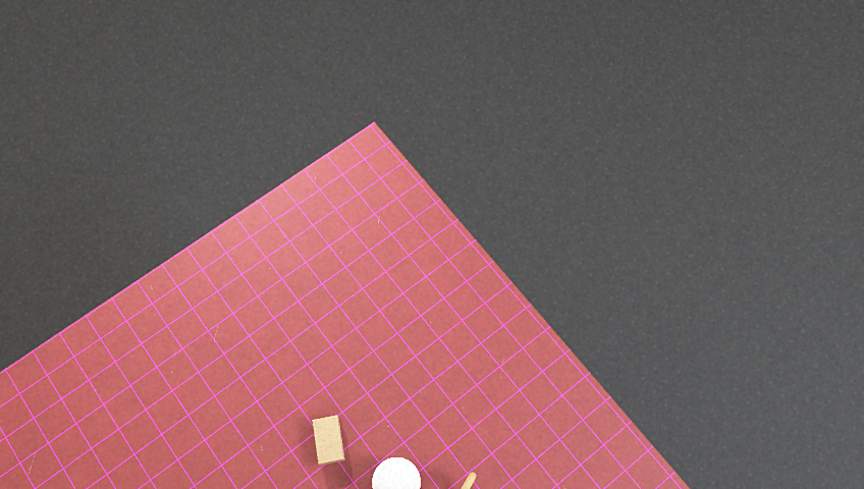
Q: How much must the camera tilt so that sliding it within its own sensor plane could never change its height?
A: 21 deg
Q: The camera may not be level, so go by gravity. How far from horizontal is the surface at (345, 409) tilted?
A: 0 deg
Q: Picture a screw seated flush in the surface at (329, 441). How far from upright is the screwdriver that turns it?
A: 0 deg
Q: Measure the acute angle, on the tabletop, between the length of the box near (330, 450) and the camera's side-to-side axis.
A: 79 deg
